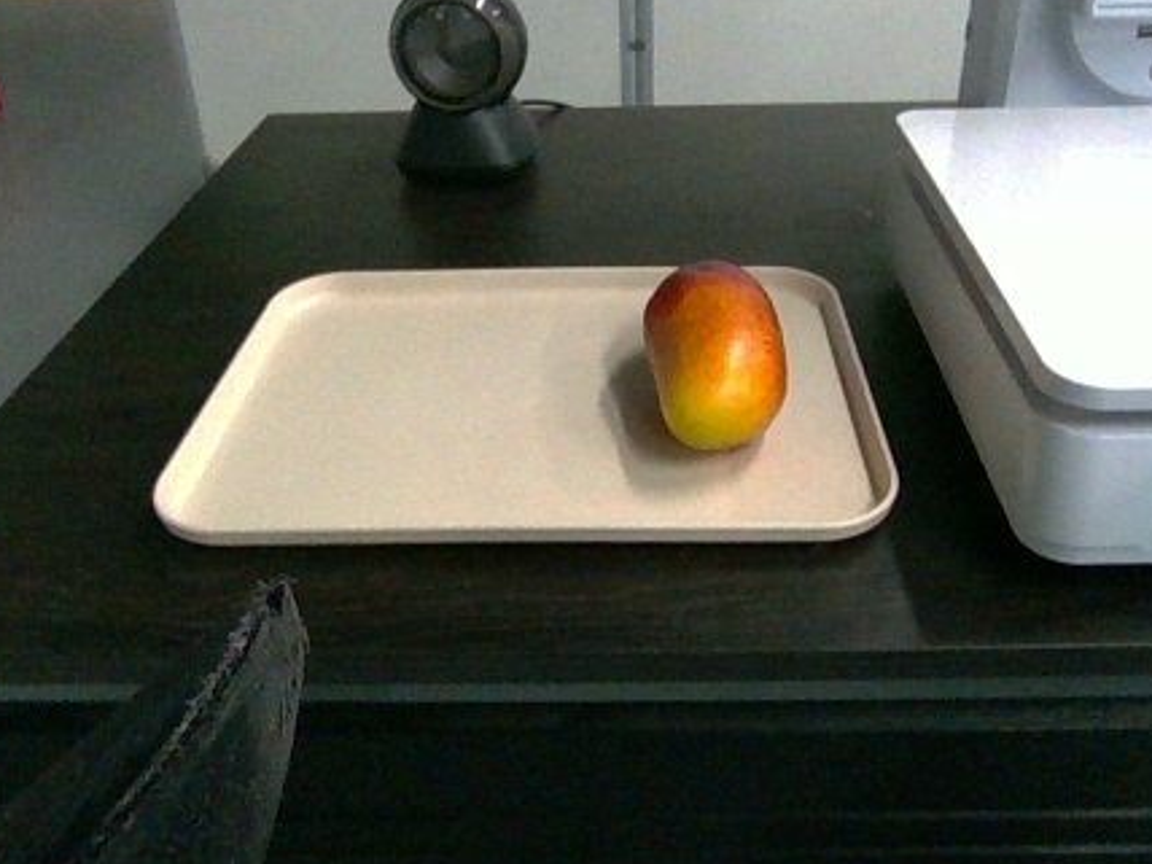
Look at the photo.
How broad is the dark red mango? 5.8 cm
I'm trying to tell which is farther from the camera, the dark checkout counter or the round black barcode scanner. The round black barcode scanner
Estimate the distance from the camera to the dark red mango. 44.4 cm
